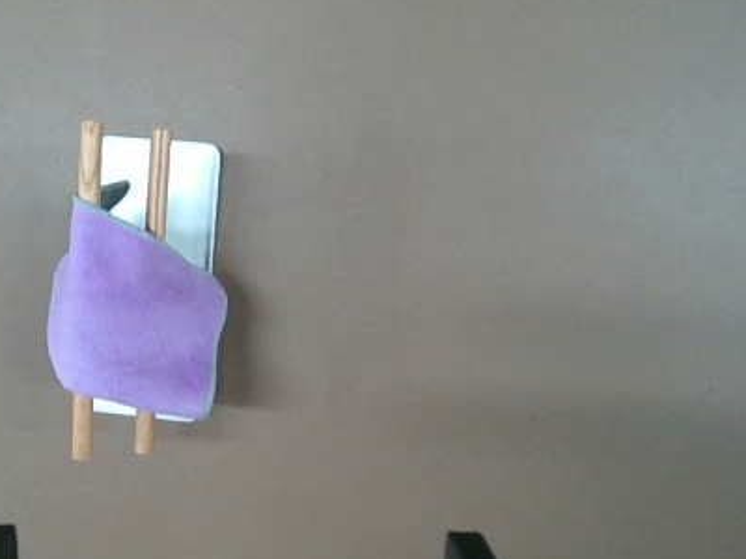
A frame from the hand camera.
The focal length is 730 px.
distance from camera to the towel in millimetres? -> 511mm.
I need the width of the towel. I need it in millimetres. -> 127mm.
